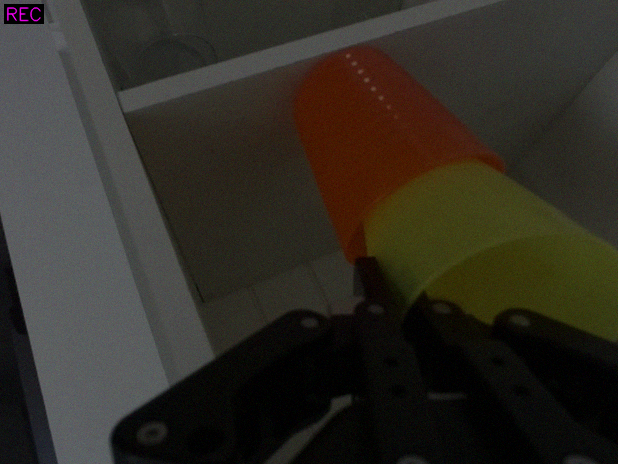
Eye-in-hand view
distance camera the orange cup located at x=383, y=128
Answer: 0.192 meters
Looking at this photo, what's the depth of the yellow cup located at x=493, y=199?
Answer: 0.155 meters
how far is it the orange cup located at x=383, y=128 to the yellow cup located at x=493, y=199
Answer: 0.057 meters
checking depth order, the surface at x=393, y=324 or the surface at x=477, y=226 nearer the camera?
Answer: The surface at x=393, y=324
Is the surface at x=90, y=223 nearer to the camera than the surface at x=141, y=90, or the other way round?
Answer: The surface at x=141, y=90
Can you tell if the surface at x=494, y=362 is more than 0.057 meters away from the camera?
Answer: Yes
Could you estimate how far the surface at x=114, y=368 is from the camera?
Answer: 0.455 meters
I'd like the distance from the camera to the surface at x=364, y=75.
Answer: 0.211 meters
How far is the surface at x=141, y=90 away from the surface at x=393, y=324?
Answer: 0.152 meters
